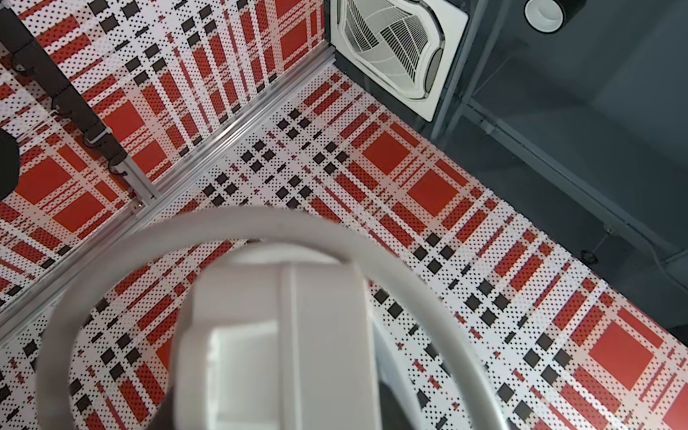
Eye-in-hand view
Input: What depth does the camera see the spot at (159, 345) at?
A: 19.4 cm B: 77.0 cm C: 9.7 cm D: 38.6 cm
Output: B
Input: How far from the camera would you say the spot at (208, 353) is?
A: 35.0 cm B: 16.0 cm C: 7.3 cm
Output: C
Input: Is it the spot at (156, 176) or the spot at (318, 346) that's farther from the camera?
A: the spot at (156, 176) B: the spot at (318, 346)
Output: A
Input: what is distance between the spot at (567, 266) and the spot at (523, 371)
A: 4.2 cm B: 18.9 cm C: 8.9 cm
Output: B
